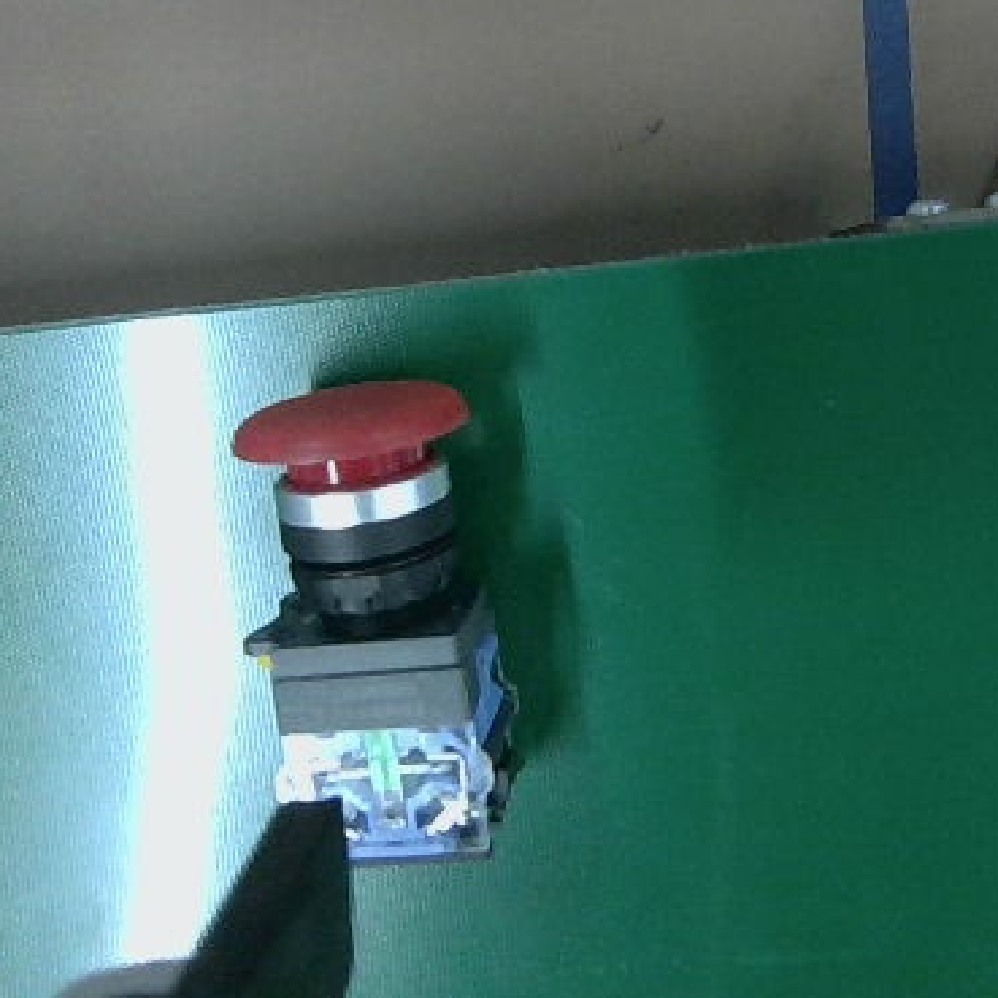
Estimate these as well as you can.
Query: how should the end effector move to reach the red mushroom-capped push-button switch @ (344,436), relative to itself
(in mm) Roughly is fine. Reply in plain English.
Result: 60 millimetres to the left, 41 millimetres up and 54 millimetres forward in the hand's frame.
